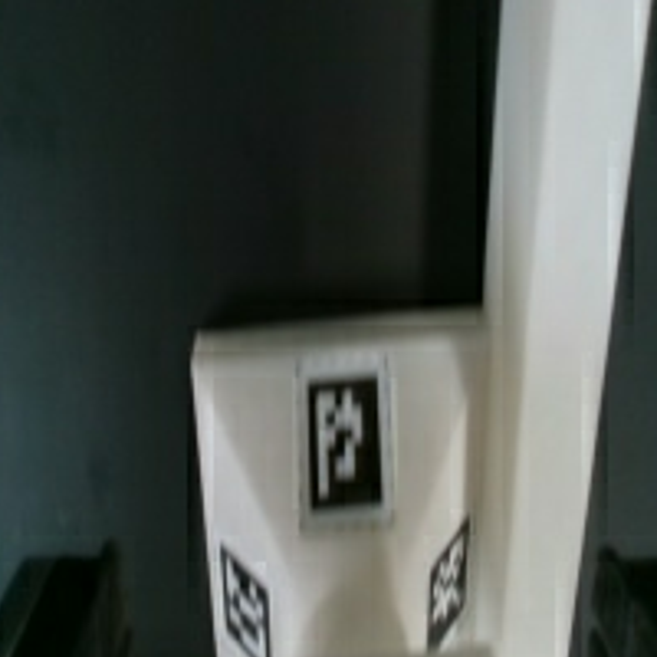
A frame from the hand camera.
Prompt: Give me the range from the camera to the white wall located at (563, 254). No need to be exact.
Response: roughly 12 centimeters

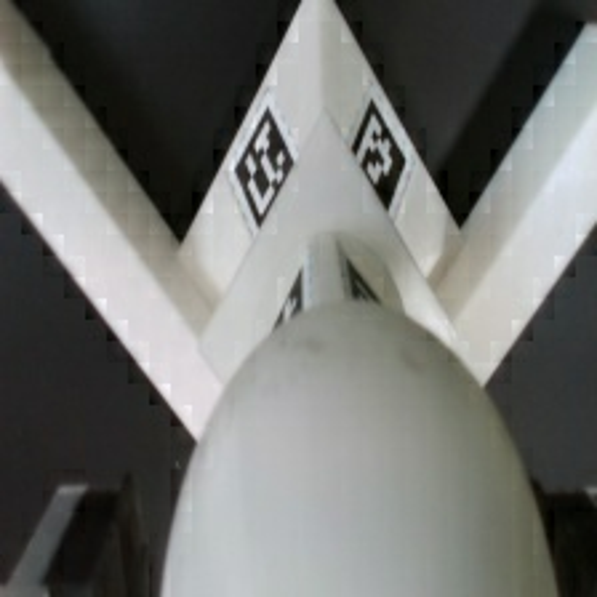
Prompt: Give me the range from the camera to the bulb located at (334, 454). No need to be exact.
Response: roughly 5 centimeters

